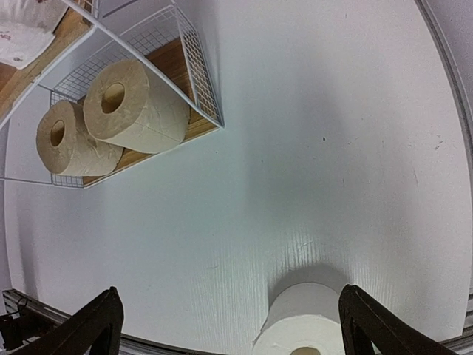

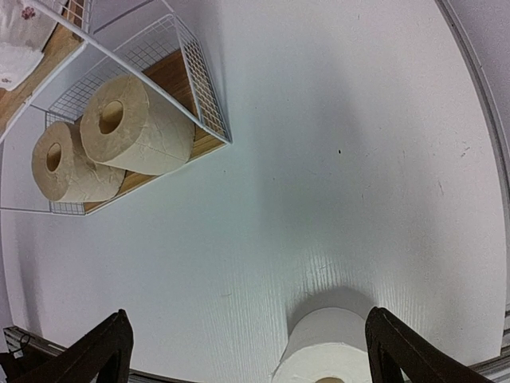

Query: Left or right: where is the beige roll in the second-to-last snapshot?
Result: left
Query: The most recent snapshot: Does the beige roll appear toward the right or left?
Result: left
